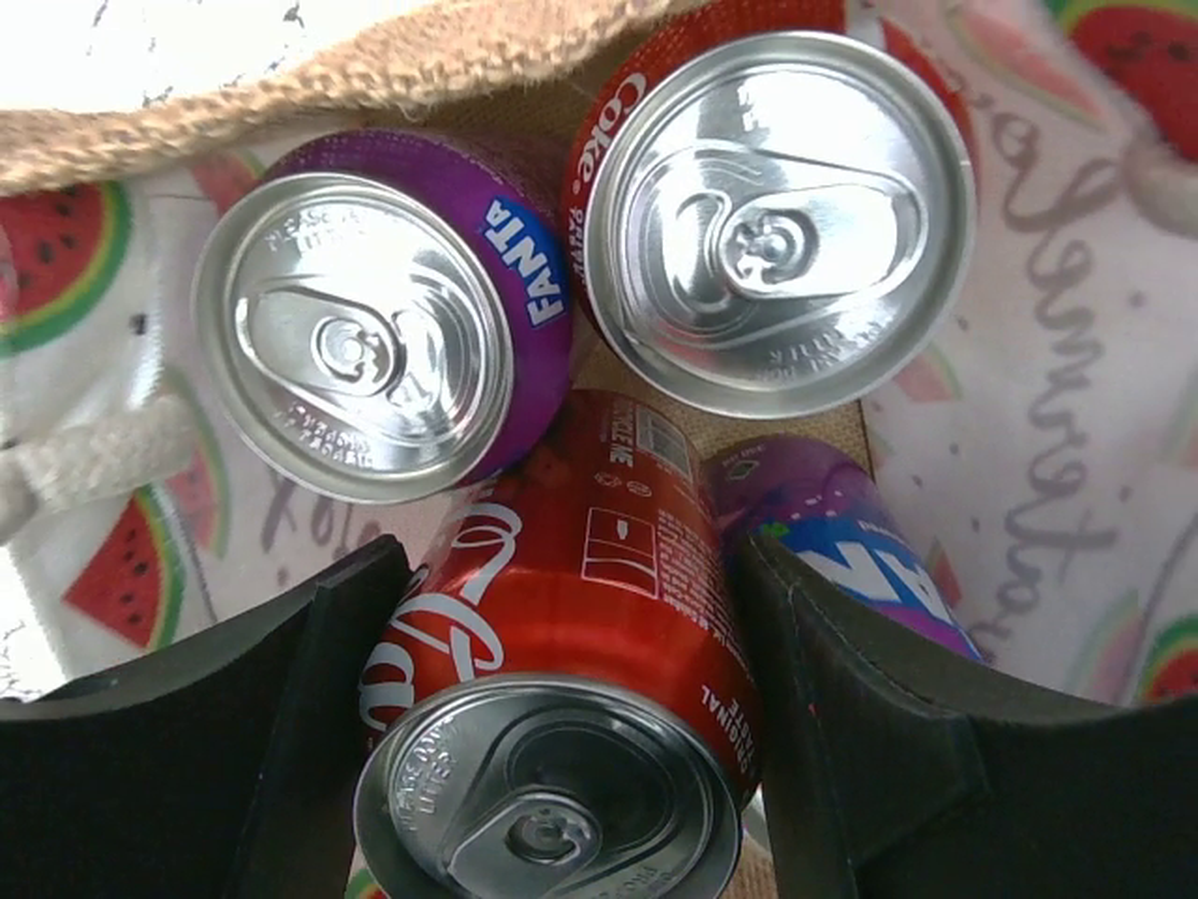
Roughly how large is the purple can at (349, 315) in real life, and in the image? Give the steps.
Real span ≈ 6.1 cm
Endpoints: (195, 315), (571, 315)
Span in pixels = 571 − 195 = 376 px
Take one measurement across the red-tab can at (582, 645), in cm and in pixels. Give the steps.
Real span ≈ 5.2 cm
Endpoints: (384, 638), (741, 652)
Span in pixels = √((741 − 384)² + (652 − 638)²) = 357 px
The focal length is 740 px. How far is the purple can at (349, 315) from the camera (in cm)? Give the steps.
Distance from the camera = focal length × real span ÷ span in pixels = 740 × 6.1 ÷ 376 = 12.0 cm
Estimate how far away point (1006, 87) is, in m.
0.11
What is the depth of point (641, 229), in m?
0.11
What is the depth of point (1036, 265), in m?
0.15
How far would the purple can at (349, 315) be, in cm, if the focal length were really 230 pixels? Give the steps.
Distance from the camera = focal length × real span ÷ span in pixels = 230 × 6.1 ÷ 376 = 3.7 cm
